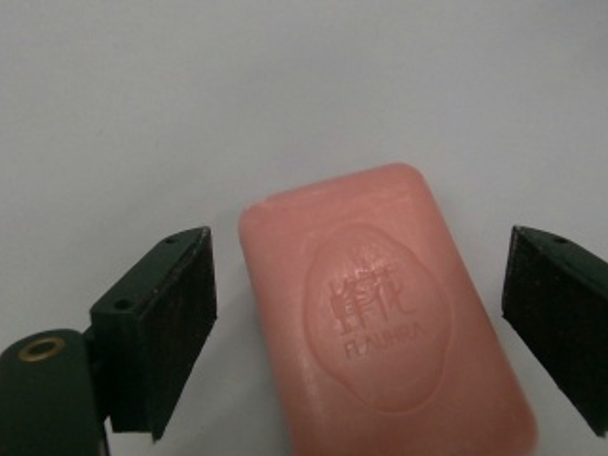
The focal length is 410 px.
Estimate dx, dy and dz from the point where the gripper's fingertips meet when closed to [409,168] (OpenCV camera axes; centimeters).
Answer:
(1.4, -2.2, -0.3)

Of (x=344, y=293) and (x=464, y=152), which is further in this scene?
(x=464, y=152)

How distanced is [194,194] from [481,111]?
0.347 feet

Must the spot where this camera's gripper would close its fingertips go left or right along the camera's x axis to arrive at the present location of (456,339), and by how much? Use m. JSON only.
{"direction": "right", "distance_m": 0.019}

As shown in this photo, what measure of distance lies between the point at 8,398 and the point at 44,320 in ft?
0.260

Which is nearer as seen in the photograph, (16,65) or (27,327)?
(27,327)

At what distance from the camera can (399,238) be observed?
98 mm

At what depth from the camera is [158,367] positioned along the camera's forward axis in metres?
0.070

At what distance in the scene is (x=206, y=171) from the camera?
5.60 inches

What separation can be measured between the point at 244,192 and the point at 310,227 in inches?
1.73

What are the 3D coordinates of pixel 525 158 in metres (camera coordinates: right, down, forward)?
(0.075, -0.024, 0.137)

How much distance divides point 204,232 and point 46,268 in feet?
0.229

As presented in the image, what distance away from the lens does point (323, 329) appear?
91mm

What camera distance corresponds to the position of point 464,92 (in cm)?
15.0

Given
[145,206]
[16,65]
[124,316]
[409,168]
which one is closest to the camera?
[124,316]

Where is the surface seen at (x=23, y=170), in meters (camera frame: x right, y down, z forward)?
(-0.099, -0.020, 0.147)

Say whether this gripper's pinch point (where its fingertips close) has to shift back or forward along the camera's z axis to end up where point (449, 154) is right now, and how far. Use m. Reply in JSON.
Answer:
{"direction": "forward", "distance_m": 0.027}

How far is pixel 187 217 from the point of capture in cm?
13.5

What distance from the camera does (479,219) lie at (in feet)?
0.423

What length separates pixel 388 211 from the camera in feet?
0.332

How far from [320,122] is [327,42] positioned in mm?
40

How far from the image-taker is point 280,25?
0.169 metres

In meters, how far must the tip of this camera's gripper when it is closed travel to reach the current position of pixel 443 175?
0.047

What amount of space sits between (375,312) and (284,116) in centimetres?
8.7

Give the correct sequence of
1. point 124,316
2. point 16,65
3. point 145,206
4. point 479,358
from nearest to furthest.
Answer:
1. point 124,316
2. point 479,358
3. point 145,206
4. point 16,65

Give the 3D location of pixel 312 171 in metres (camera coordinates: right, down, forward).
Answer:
(0.003, -0.019, 0.140)

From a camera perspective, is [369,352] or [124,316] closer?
[124,316]
